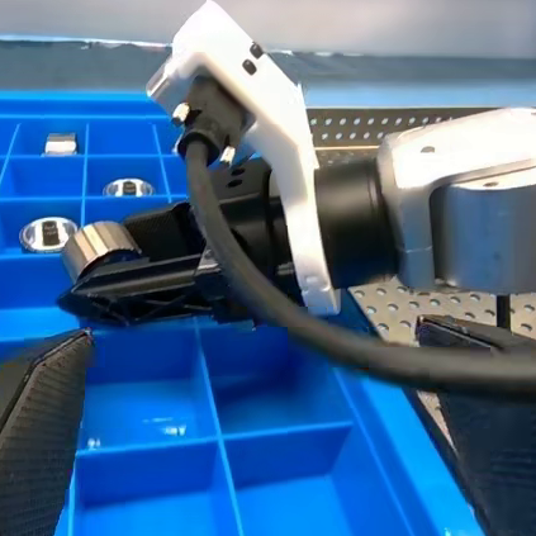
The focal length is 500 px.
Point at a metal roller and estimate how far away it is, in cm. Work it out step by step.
Position in the image: (100, 241)
Edges: (64, 260), (129, 234)
Apparent span = sqrt((129 - 64)^2 + (260 - 234)^2) = 70 px
Physical span ≈ 3.1 cm
Depth = focal length * physical span / apparent span = 500 * 3.1 / 70 = 22.1 cm
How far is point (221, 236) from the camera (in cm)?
11.7
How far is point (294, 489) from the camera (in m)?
0.207
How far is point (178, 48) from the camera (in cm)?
14.5
